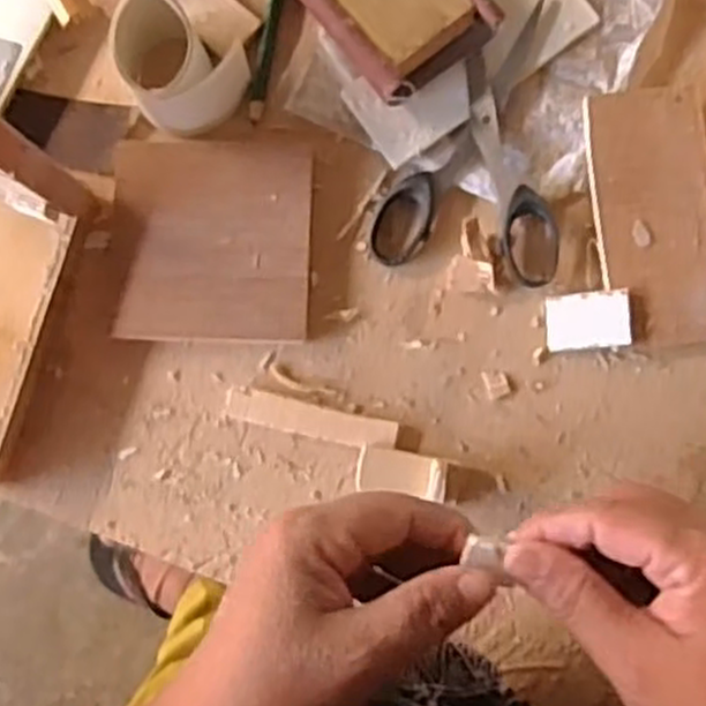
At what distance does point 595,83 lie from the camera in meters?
0.47

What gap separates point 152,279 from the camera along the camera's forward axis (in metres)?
0.46

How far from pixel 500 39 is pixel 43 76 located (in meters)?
0.24

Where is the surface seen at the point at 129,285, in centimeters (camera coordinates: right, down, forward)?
(-11.2, -3.4, 46.2)

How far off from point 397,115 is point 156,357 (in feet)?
0.57

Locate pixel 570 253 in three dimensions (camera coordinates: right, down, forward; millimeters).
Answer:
(109, -51, 468)

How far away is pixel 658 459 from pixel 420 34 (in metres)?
0.24

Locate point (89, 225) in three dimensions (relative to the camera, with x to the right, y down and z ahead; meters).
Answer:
(-0.137, -0.066, 0.474)

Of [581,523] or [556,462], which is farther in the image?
[556,462]

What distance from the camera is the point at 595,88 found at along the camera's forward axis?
1.542ft

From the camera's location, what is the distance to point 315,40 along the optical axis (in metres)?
0.48

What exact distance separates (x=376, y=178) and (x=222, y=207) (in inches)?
3.16

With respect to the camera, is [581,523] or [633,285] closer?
[581,523]

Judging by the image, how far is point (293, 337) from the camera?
45.9cm

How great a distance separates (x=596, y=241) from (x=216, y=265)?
0.618ft

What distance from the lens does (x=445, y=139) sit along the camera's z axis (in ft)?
1.54

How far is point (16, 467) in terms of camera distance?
18.27 inches

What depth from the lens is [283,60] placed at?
0.48 m

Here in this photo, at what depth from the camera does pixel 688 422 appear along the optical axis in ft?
1.49

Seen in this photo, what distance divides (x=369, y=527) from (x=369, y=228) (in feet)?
0.59

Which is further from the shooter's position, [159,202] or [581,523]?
[159,202]
